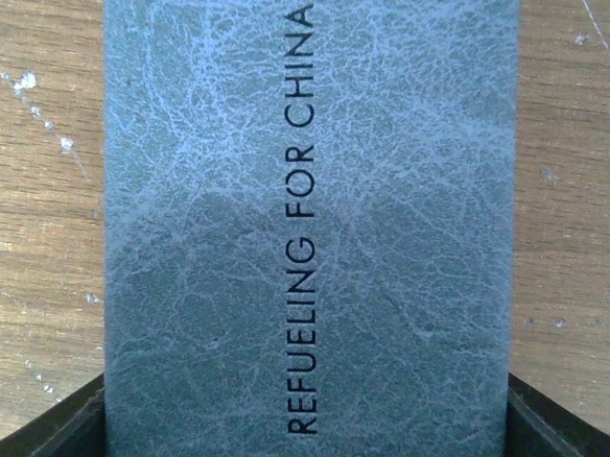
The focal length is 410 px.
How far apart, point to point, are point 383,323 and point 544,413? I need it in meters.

0.029

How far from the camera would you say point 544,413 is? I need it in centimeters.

6.2

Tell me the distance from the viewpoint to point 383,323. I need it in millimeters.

62

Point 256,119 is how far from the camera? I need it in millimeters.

62

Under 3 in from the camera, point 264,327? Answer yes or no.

Yes

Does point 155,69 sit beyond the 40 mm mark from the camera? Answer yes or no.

Yes

